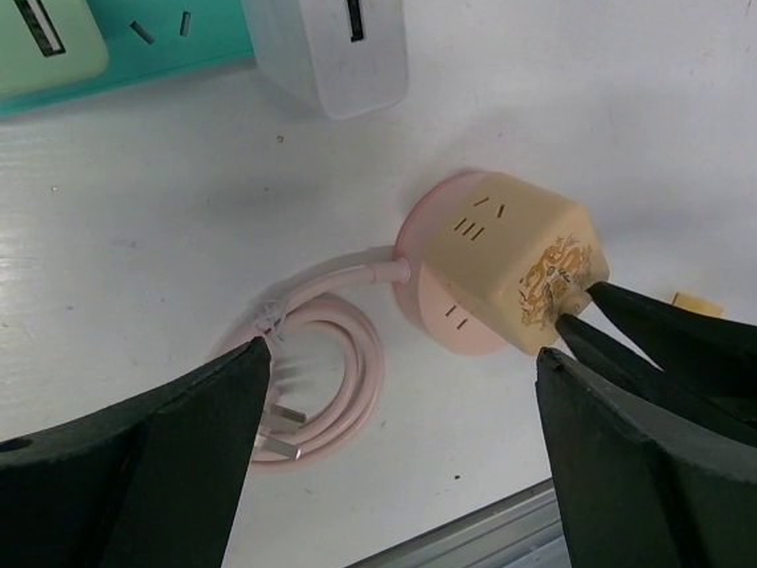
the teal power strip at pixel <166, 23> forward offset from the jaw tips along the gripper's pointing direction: 9.0 cm
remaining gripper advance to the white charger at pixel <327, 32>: 6.3 cm
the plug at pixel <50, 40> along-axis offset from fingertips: 3.8 cm
